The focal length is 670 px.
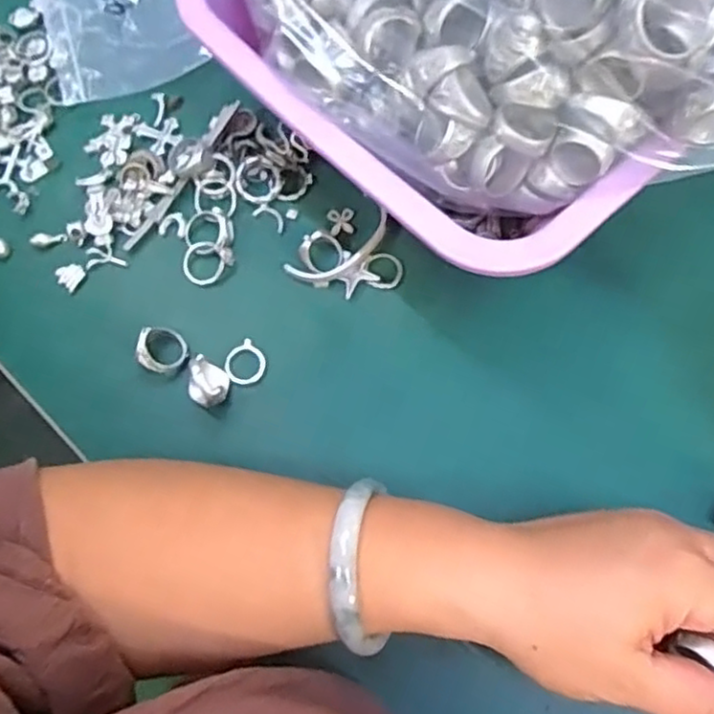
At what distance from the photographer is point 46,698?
0.209m

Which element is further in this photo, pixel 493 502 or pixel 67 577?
pixel 493 502

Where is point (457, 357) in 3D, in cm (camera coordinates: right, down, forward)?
(4.8, 0.1, 33.2)

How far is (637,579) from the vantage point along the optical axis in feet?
0.750

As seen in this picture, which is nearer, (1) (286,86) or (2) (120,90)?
(1) (286,86)

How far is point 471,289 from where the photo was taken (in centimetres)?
34.3

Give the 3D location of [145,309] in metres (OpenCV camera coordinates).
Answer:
(-0.111, -0.025, 0.348)

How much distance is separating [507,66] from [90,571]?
0.246 meters

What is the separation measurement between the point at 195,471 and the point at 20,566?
8.0 cm

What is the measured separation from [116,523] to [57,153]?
0.737ft

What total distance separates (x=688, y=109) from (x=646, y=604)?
177 mm

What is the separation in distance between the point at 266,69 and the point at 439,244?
112 millimetres

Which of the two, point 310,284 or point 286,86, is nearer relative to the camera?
point 286,86

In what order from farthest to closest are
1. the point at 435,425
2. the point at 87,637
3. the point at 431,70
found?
1. the point at 435,425
2. the point at 431,70
3. the point at 87,637

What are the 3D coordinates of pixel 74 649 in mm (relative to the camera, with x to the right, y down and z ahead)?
(-96, 99, 220)

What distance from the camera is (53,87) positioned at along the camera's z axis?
1.253 feet

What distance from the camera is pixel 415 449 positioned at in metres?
0.326

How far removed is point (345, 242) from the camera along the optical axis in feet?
1.170

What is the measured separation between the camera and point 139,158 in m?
0.369

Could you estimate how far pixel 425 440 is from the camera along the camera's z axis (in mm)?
326

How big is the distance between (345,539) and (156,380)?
142mm

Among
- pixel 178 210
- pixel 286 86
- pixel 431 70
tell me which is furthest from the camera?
pixel 178 210

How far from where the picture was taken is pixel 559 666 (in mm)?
235
